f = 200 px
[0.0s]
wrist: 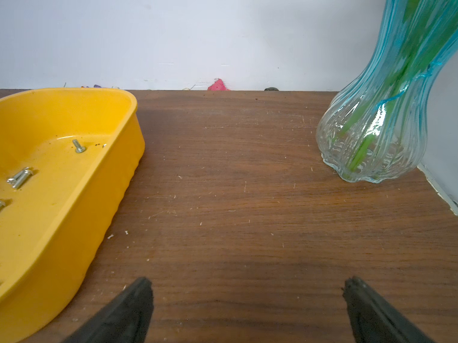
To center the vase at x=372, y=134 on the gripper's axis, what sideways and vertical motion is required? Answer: Adjust 5.2 inches right and 1.2 inches up.
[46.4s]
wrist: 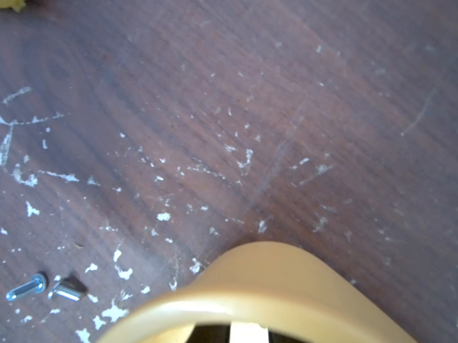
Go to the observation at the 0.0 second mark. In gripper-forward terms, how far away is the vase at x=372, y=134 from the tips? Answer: 5.7 inches from the fingertips.
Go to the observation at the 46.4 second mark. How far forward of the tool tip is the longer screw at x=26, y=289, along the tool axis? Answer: 0.8 inches from the fingertips.
